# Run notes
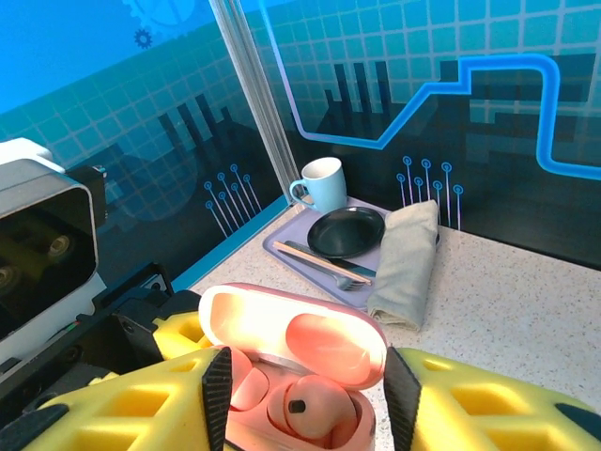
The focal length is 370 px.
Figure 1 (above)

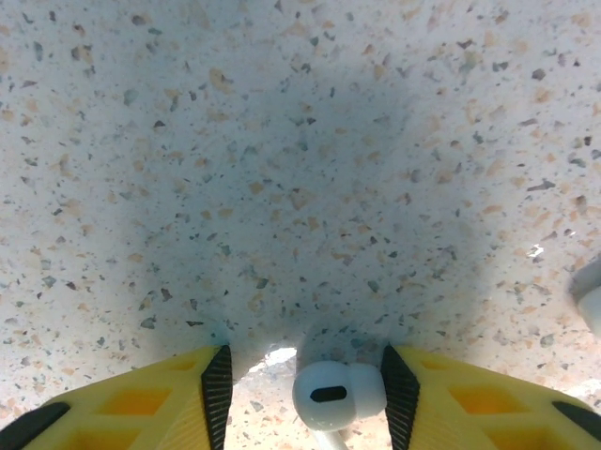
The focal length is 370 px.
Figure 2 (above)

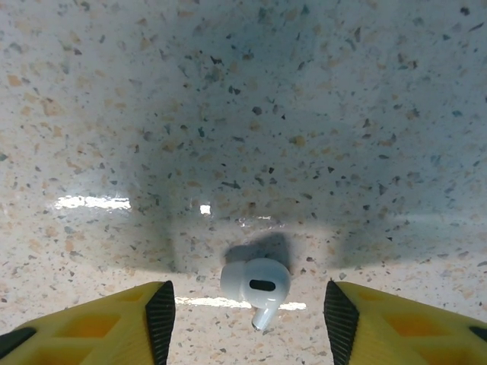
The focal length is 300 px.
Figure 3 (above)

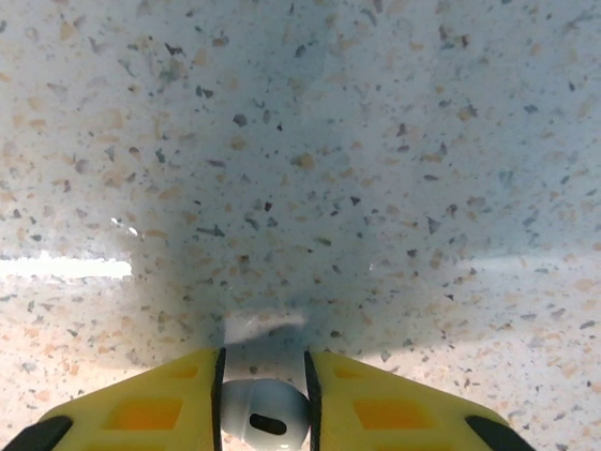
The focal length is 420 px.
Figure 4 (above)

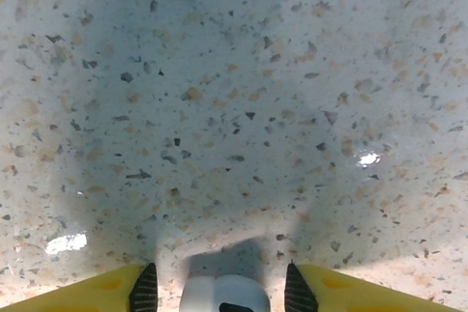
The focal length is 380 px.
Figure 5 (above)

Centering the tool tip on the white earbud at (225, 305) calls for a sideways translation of 0.1 cm to the right.
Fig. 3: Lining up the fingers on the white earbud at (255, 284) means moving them 0.2 cm to the right and 0.6 cm up.
